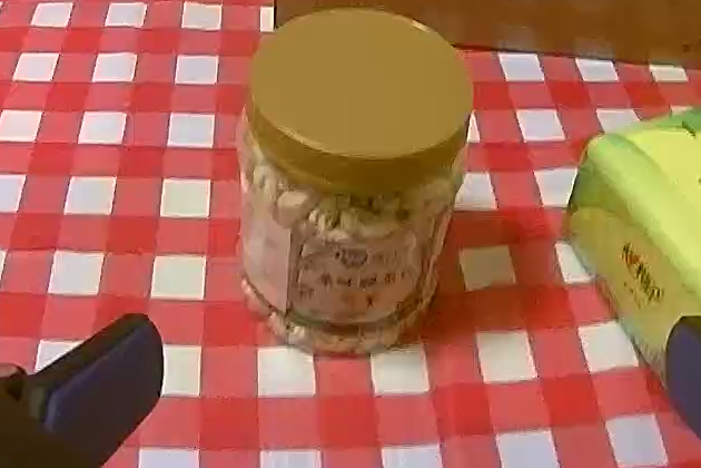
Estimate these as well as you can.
Input: To centre the green tissue pack in a zoomed-in view, which direction should the image itself be dragged, left or right?
Options: right | left
Output: left
Input: To widen the gap between the gold lid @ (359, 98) and the green tissue pack, which way in the picture should the gold lid be slid, left or right?
Options: right | left
Output: left
